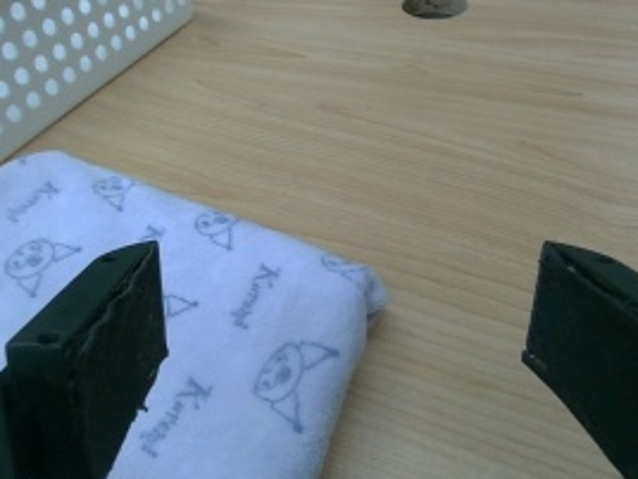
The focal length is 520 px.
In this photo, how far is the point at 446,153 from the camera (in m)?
0.275

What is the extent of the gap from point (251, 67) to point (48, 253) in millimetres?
199

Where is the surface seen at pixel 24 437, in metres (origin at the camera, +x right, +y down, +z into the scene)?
(-0.038, 0.025, 0.065)

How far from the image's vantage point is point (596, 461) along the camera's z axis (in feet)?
0.544

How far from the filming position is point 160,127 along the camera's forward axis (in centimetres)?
30.9

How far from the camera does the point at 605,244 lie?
0.743 feet

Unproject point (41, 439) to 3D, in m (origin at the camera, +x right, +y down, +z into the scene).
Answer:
(-0.036, 0.026, 0.065)

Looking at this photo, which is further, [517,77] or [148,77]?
[148,77]

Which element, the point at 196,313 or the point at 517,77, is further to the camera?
the point at 517,77

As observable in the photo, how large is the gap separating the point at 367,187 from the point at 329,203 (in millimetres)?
22

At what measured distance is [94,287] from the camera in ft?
0.257

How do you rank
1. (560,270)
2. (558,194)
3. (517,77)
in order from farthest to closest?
(517,77)
(558,194)
(560,270)

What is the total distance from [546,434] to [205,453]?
0.110 m

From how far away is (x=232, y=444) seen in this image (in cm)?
15.1

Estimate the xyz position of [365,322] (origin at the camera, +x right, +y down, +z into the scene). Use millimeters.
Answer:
(16, 29, 179)

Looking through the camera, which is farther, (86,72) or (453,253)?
(86,72)

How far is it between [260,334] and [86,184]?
4.73 inches

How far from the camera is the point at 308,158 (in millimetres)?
280

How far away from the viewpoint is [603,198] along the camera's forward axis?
0.245m

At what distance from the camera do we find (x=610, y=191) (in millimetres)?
248

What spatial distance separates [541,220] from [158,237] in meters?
0.170

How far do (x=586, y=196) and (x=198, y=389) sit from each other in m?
0.196

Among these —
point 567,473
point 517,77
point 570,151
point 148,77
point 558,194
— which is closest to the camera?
point 567,473
